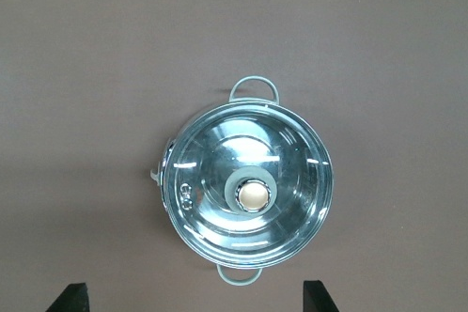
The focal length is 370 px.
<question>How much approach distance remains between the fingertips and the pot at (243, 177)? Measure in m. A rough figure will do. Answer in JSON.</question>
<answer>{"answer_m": 0.32}</answer>
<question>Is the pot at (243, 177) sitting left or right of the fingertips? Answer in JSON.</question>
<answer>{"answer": "right"}</answer>
